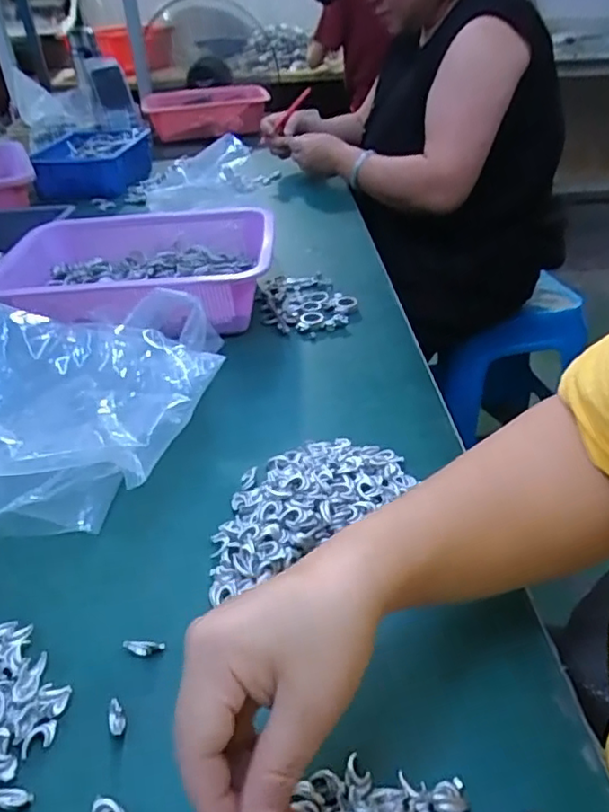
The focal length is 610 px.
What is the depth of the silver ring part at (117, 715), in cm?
32.3
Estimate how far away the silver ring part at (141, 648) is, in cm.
35.6
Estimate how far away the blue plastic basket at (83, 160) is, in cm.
123.4
